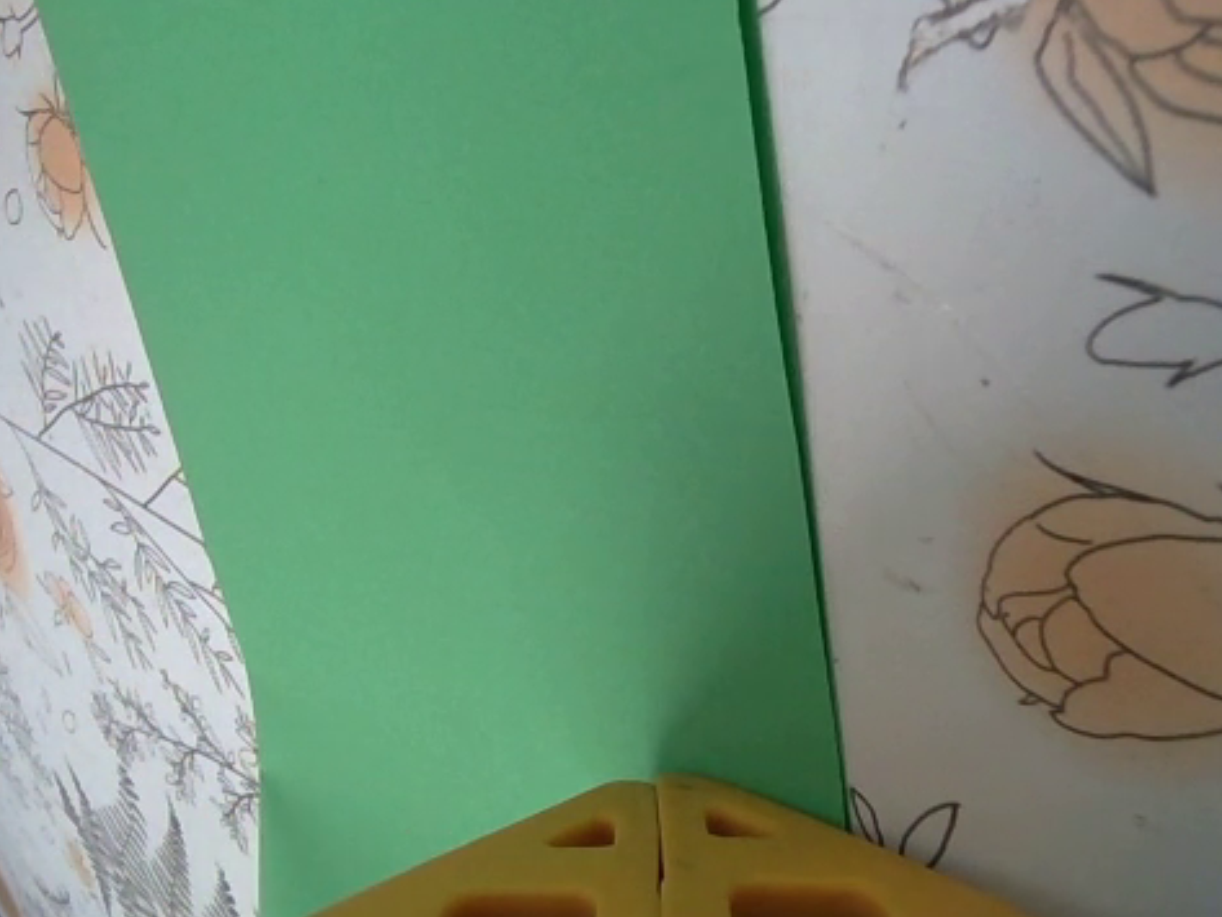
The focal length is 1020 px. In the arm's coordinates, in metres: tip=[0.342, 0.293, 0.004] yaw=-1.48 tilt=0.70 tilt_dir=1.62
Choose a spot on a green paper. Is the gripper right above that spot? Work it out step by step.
Green paper: pixel (409, 102)
Going straight down, the gripper lands at: (672, 826)
Error right in the image ≈ -0.026 m
Error up in the image ≈ 0.063 m
Image right, in the arm's axes = (cos(yaw), sin(yaw)) = (cos(-1.48), sin(-1.48)) = (0.091, -0.996)
Image up, in the arm's axes = (-sin(yaw), cos(yaw)) = (0.996, 0.091)
Move = error right · image right + error up · image up = -0.026 · (0.091, -0.996) + 0.063 · (0.996, 0.091) = (0.060, 0.032) m
Target = tip + move = (0.342, 0.293) + (0.060, 0.032) = (0.402, 0.325) m
Distance to move = √(0.060² + 0.032²) = 0.068 m
Lined up (within 0.02 m)? 0.068 ≥ 0.02, so no
